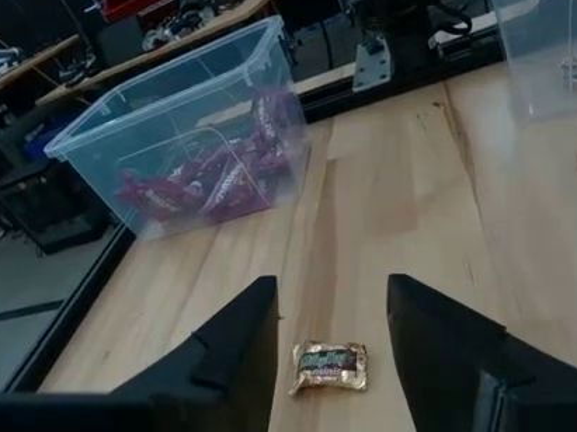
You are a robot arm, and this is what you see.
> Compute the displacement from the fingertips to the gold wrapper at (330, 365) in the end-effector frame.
1.7 cm right, 12.4 cm down, 13.3 cm forward
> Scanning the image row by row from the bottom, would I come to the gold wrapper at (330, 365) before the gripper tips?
yes
